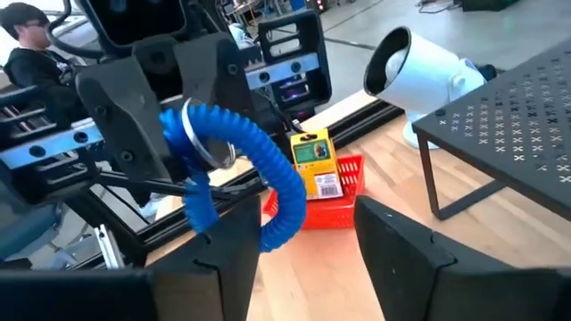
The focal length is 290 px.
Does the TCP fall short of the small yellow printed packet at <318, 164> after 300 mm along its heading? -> yes
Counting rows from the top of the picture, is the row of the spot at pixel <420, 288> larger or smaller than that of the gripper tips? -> larger
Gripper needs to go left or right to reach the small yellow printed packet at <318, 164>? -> right
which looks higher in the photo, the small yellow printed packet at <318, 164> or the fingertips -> the small yellow printed packet at <318, 164>
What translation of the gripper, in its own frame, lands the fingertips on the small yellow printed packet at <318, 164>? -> right 0.045 m; down 0.123 m; forward 0.355 m
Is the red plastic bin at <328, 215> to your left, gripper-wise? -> no
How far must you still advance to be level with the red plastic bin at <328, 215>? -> 0.268 m
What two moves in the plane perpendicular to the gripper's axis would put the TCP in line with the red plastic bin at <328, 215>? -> right 0.053 m; down 0.167 m
